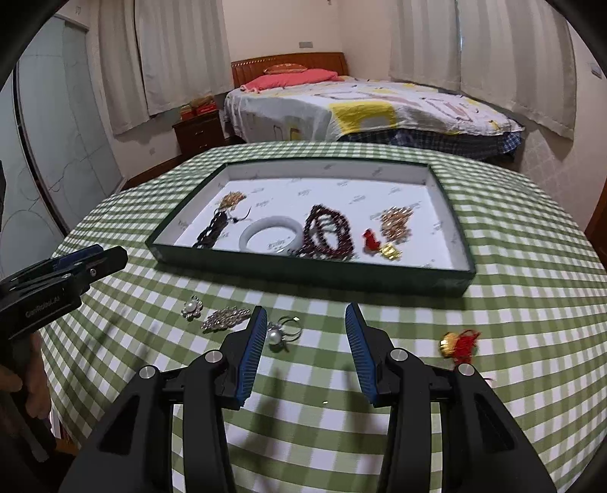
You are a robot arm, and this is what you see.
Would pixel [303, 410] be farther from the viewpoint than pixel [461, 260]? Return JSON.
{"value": false}
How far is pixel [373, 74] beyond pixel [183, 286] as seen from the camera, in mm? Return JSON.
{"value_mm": 1660}
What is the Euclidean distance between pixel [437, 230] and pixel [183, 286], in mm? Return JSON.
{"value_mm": 281}
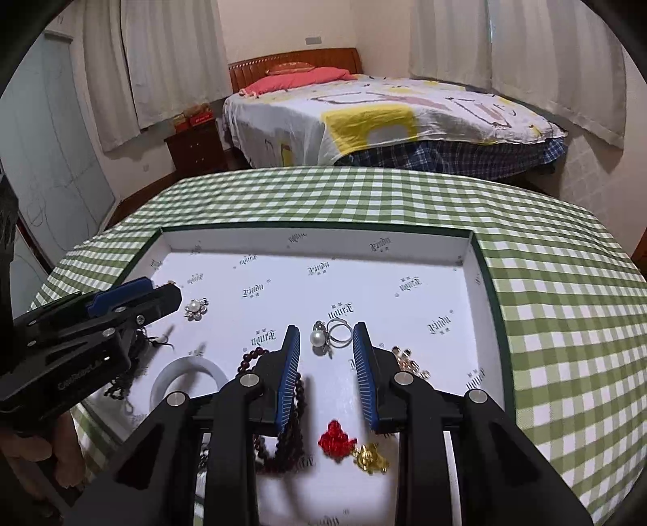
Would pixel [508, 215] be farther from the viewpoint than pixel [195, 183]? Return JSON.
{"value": false}
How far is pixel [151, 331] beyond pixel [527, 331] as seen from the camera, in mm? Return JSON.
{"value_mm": 41}
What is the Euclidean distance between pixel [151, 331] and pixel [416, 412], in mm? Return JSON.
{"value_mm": 225}
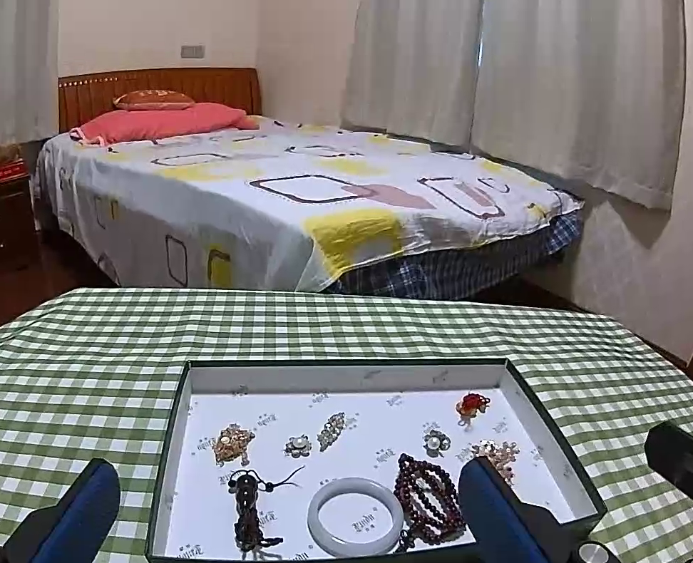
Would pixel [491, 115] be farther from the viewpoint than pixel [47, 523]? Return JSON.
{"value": true}
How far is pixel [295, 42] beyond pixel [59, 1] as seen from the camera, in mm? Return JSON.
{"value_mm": 933}
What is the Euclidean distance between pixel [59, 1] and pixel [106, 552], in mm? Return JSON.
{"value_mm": 2544}
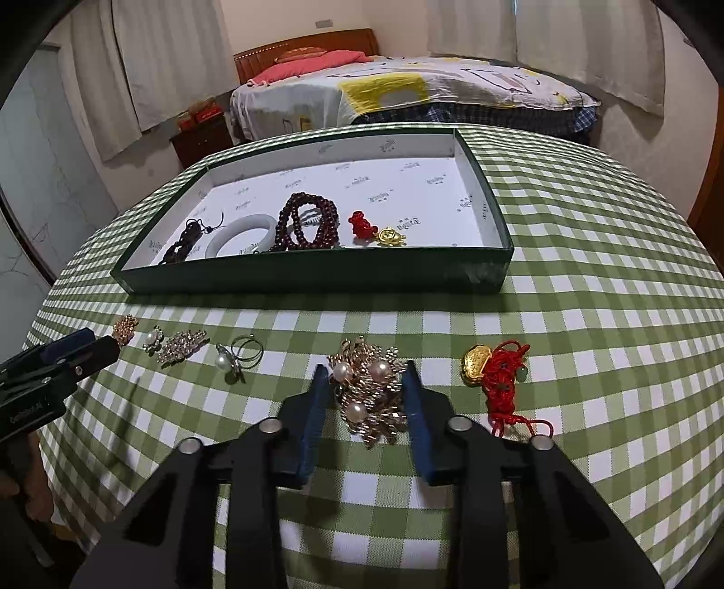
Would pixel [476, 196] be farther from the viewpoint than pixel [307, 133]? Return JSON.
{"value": false}
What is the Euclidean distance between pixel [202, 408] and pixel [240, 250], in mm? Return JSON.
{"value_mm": 133}
